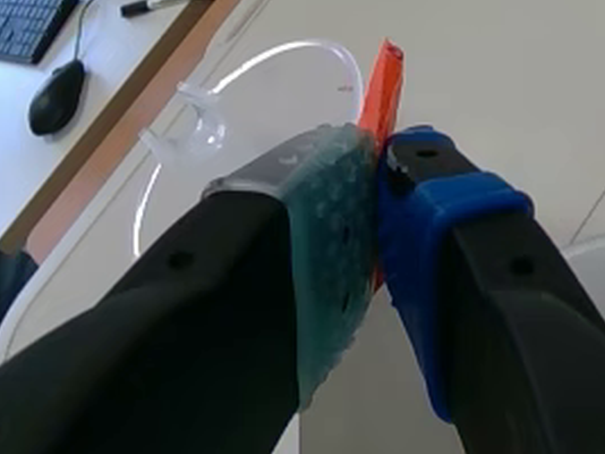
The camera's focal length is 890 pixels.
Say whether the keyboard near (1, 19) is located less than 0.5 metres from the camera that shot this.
No.
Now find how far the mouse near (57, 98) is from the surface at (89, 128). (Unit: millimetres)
Around 76 millimetres.
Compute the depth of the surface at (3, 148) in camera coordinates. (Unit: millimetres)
Around 1130 millimetres.
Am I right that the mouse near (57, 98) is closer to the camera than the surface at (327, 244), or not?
No.
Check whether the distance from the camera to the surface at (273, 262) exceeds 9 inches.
No.
